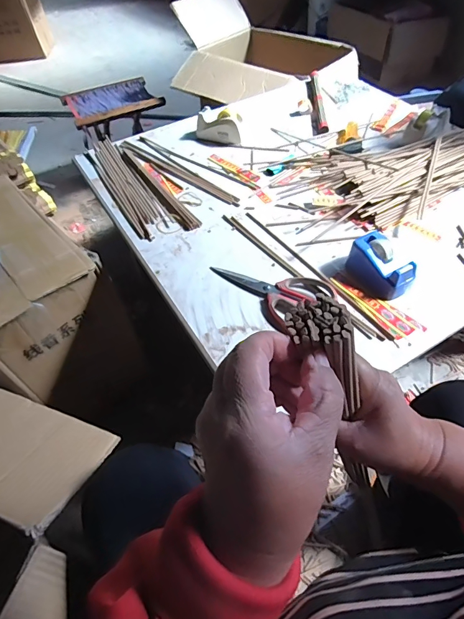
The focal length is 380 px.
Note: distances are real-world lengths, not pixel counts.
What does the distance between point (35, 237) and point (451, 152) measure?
820mm

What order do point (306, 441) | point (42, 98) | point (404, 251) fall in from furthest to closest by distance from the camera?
point (42, 98) → point (404, 251) → point (306, 441)

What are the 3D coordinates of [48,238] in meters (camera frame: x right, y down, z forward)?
(-0.362, -0.140, 0.757)

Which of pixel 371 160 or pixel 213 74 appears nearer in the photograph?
pixel 371 160

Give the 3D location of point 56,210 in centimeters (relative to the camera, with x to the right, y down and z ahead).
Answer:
(-66.6, -37.4, 145.5)

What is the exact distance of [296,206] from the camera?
28.51 inches

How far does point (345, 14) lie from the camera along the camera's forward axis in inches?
70.15

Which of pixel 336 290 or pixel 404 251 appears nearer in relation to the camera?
pixel 336 290

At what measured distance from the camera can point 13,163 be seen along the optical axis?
122.5 cm

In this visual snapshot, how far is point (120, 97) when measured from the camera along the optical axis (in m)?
1.393

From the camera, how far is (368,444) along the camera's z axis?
0.270 m

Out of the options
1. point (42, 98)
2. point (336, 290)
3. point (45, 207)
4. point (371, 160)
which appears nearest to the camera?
point (336, 290)

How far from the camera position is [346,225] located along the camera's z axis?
0.683 meters

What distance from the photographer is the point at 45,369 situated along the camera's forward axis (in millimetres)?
766

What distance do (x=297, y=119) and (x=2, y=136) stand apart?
152.5 cm

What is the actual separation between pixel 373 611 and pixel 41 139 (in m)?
2.091

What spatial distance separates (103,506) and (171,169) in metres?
0.648

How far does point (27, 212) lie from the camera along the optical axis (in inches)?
31.86

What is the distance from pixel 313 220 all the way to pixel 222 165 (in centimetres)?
25.2

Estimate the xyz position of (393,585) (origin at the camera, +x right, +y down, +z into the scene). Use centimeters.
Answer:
(9.4, 16.1, 22.4)

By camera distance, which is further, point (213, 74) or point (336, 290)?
point (213, 74)

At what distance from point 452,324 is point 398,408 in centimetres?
34.3

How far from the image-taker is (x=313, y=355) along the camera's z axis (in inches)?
7.88
